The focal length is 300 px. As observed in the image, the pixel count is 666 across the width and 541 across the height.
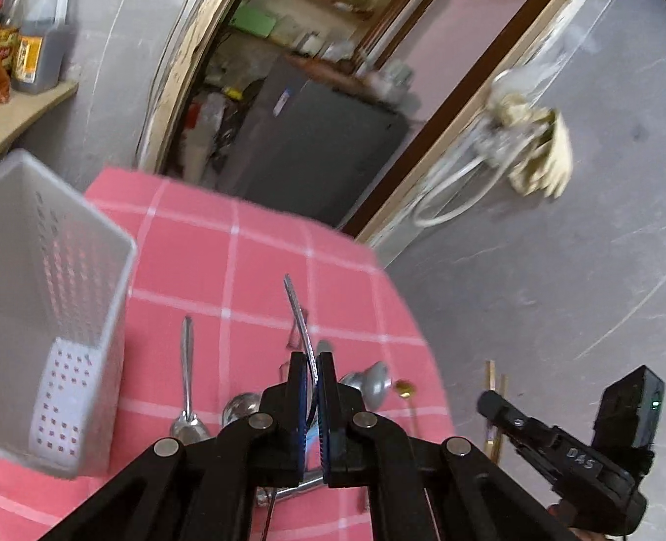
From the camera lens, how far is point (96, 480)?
0.124 meters

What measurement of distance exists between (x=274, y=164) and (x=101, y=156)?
2.194 ft

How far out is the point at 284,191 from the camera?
1.210 meters

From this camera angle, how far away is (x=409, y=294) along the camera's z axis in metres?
0.979

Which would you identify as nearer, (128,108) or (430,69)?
(128,108)

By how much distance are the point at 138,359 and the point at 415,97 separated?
1405mm

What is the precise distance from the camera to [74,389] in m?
0.154

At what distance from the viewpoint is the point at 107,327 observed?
9.4 cm

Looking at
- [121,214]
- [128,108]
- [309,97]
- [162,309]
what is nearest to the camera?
[162,309]

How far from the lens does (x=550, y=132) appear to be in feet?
1.813

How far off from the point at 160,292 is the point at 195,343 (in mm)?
62

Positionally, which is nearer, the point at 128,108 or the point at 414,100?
the point at 128,108

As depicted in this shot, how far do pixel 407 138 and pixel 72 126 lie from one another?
117.4 centimetres

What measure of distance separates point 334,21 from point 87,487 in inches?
85.89

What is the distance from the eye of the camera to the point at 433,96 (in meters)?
1.084

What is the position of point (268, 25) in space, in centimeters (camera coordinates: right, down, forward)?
(-31.7, -133.8, 122.7)

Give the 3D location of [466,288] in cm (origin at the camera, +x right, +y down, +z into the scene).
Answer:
(37.8, 4.7, 79.9)

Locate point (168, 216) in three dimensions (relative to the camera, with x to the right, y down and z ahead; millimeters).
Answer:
(-186, -63, 306)

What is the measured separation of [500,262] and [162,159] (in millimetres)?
909

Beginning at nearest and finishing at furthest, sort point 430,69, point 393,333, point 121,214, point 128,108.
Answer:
point 121,214 < point 393,333 < point 128,108 < point 430,69

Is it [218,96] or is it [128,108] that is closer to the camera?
[128,108]

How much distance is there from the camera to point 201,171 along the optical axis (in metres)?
1.540

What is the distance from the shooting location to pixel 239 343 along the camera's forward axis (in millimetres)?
278
